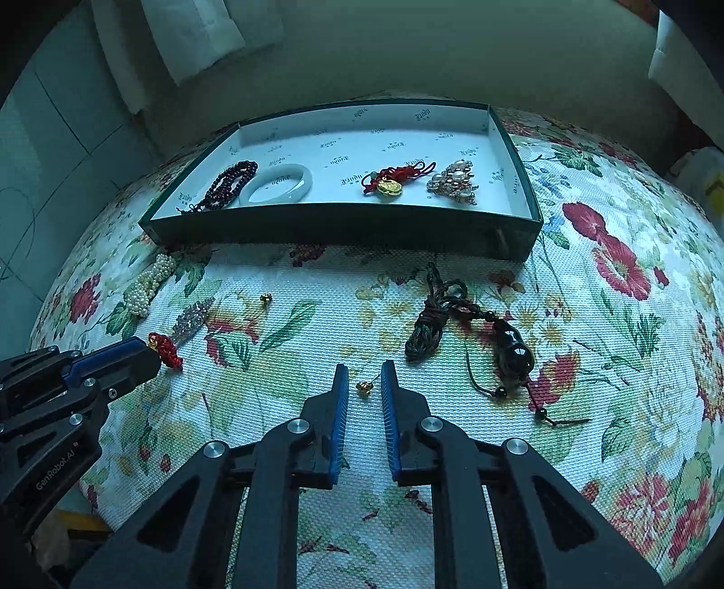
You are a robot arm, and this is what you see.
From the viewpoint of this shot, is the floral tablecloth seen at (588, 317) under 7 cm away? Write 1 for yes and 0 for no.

0

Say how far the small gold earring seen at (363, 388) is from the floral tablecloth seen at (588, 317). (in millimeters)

About 139 mm apart.

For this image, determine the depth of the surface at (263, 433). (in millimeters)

Maybe 121 mm.

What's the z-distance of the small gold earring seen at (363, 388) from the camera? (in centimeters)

The depth is 12.5 cm.

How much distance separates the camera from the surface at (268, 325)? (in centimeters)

Roughly 15.5 cm.

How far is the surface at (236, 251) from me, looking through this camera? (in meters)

0.195 m or so.

